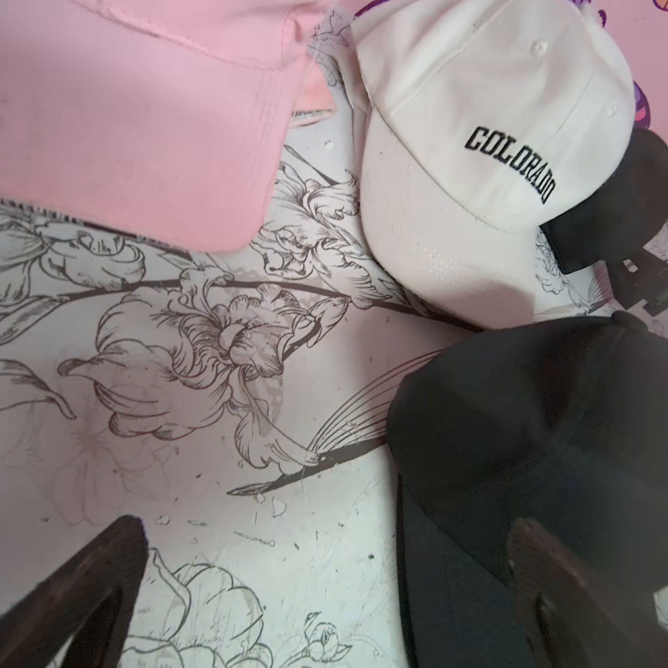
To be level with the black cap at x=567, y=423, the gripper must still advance 5.1 centimetres.
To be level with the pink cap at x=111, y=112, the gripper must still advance 9.2 centimetres.
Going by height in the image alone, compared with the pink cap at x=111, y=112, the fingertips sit lower.
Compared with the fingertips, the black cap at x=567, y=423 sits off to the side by 9.2 centimetres right.
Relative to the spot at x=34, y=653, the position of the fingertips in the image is higher.
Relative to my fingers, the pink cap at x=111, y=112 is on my left.
